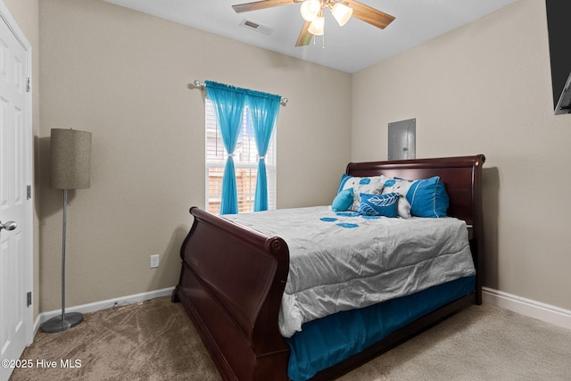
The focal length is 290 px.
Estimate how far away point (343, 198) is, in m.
3.013
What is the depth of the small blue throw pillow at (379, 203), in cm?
269.1
